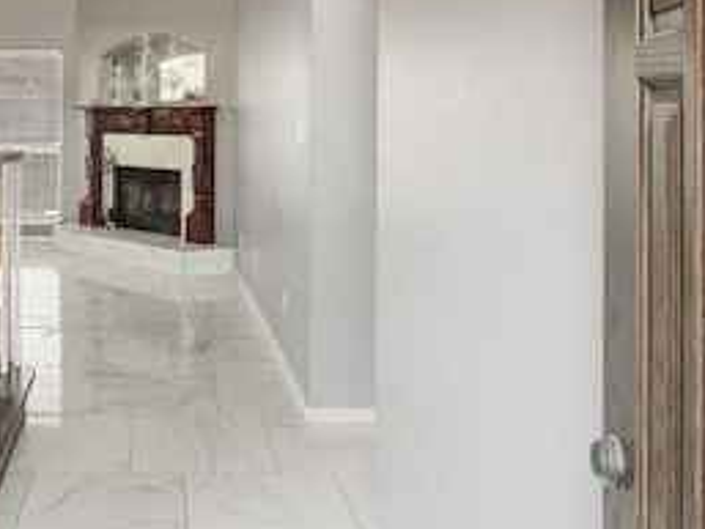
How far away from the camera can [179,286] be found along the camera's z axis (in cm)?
755

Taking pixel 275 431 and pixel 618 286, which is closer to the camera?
pixel 618 286

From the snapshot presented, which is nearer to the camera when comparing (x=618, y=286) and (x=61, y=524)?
(x=618, y=286)

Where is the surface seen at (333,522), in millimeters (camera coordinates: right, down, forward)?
(-91, 888, 3283)

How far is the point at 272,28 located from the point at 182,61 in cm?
337

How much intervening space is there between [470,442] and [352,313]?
209cm

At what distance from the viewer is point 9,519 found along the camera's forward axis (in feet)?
9.97

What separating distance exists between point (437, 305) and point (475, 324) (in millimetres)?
279

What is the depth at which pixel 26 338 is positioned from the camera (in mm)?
5480

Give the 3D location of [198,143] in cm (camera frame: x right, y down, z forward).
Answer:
(-145, -114, 829)

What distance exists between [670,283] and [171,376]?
13.4 feet

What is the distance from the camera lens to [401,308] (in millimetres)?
2686

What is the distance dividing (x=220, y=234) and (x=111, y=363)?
3.47 metres

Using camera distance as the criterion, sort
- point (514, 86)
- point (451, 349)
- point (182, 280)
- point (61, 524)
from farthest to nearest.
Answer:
point (182, 280), point (61, 524), point (451, 349), point (514, 86)

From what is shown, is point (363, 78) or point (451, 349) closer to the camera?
point (451, 349)

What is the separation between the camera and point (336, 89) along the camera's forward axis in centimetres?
409

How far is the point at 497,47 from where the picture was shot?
1.90 metres

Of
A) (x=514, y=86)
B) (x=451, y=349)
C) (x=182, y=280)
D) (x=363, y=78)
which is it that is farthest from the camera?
(x=182, y=280)

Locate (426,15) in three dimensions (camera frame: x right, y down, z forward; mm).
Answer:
(191, -665, 2391)

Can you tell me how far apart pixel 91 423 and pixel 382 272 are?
1.88 m

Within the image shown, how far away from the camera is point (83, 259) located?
864cm

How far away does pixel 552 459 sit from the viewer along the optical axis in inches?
67.6

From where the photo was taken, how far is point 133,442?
3.86 meters
